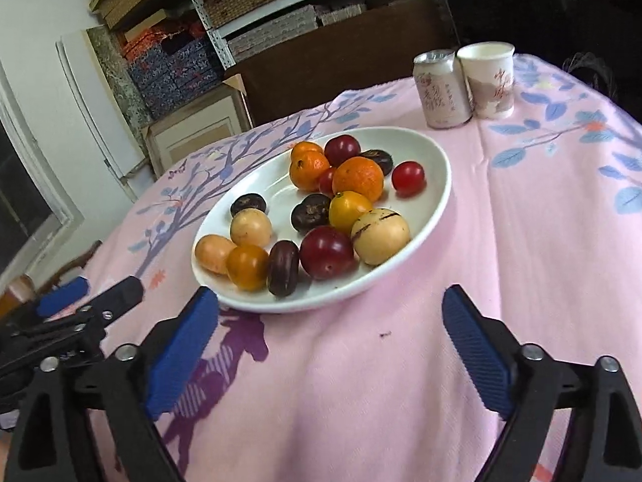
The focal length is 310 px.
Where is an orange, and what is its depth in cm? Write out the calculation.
Pixel: (358, 174)
Edge pixels: (335, 171), (383, 183)
Size in pixels = √((383 − 335)² + (183 − 171)²) = 49 px
True size ≈ 4.4 cm
Depth = focal length × true size ÷ size in pixels = 310 × 4.4 ÷ 49 = 27.8 cm
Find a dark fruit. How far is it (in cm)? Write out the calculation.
Pixel: (325, 251)
Edge pixels: (300, 261), (351, 244)
Size in pixels = √((351 − 300)² + (261 − 244)²) = 54 px
True size ≈ 3.8 cm
Depth = focal length × true size ÷ size in pixels = 310 × 3.8 ÷ 54 = 21.8 cm
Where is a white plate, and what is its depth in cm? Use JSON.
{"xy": [269, 186], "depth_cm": 37.4}
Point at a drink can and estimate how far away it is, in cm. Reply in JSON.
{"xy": [438, 76], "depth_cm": 32.2}
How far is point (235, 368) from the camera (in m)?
0.20
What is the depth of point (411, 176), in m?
0.26
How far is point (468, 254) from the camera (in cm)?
20.3
